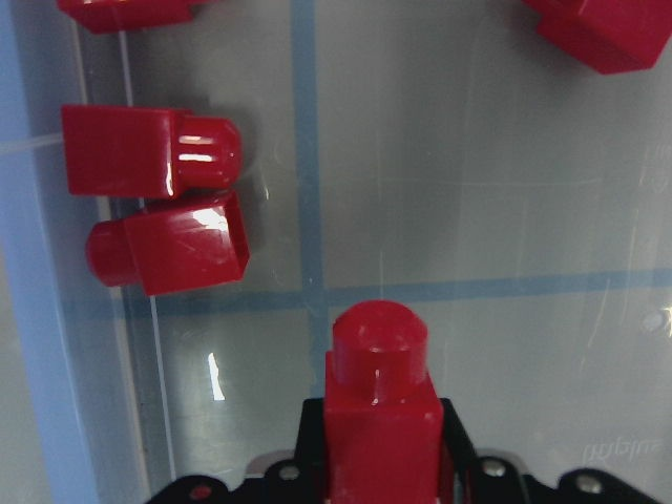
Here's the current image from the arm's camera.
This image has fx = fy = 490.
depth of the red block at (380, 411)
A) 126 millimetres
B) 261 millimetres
A)
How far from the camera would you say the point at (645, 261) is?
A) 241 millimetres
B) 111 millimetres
A)
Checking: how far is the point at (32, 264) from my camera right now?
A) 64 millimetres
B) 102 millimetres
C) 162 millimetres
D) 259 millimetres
C)
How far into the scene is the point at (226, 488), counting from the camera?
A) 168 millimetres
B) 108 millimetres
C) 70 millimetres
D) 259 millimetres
B)
